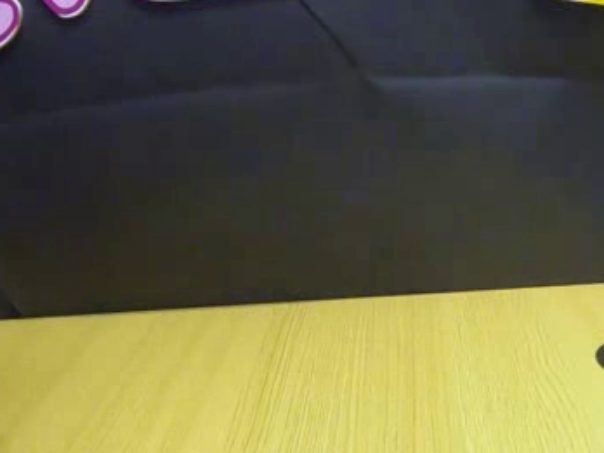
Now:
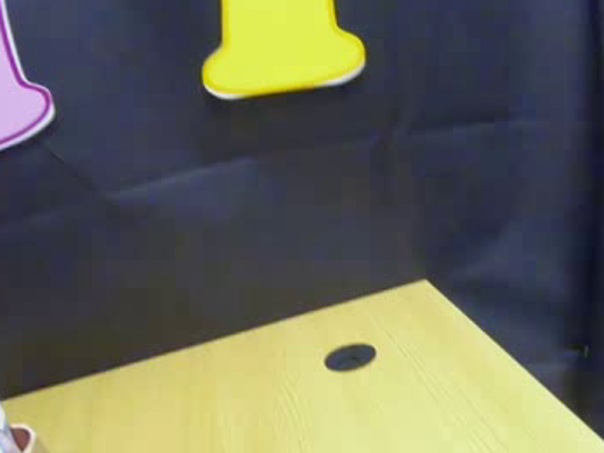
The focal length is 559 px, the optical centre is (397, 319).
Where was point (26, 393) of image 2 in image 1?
[183, 308]
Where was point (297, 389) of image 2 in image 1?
[563, 384]
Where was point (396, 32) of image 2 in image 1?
out of view
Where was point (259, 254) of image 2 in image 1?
[539, 201]
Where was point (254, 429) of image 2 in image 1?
[508, 431]
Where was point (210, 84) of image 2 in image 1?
out of view
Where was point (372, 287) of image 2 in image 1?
out of view
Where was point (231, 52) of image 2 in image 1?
out of view
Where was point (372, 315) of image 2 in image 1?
out of view
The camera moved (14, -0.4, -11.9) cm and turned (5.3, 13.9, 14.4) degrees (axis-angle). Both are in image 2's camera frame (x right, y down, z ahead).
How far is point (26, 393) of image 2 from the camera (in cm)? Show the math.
In image 1: (183, 308)
Lens distortion: too large to triangulate
Depth by eye ≈ 61.6 cm
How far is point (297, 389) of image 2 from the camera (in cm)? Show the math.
In image 1: (563, 384)
Lens distortion: too large to triangulate
Depth by eye ≈ 53.7 cm
